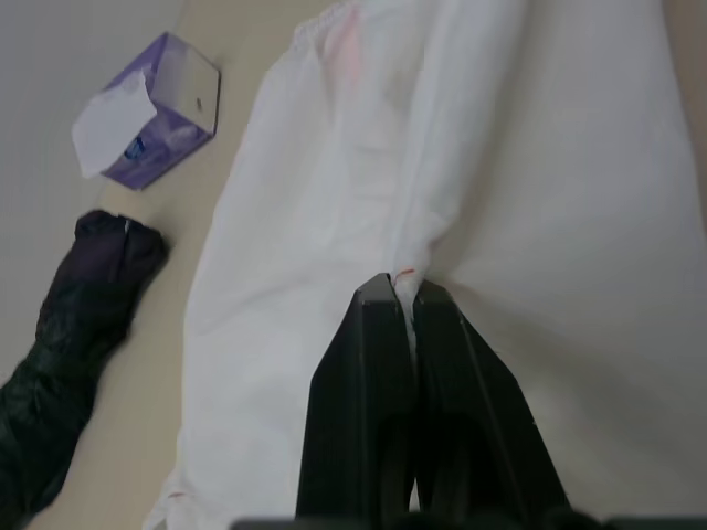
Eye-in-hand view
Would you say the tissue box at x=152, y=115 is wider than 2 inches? yes
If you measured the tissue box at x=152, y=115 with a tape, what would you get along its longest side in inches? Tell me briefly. It's 6.2 inches long.
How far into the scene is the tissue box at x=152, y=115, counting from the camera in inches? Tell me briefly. Its depth is about 13.9 inches.
